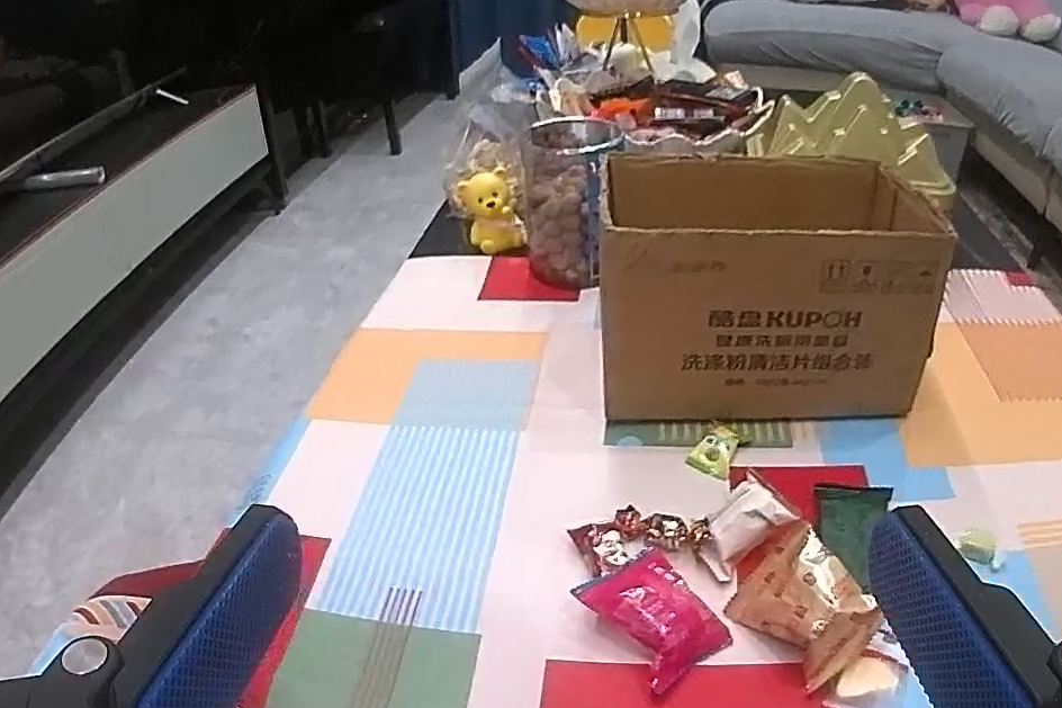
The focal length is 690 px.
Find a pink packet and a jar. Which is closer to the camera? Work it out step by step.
Pink packet: at (656, 614), depth ≈ 32.6 cm
Jar: at (560, 203), depth ≈ 61.7 cm
Comparison: 32.6 < 61.7
Closer: pink packet
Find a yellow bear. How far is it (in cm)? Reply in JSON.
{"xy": [489, 214], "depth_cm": 70.7}
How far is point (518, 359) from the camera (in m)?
0.568
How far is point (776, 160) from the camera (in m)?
0.532
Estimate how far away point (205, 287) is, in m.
1.546
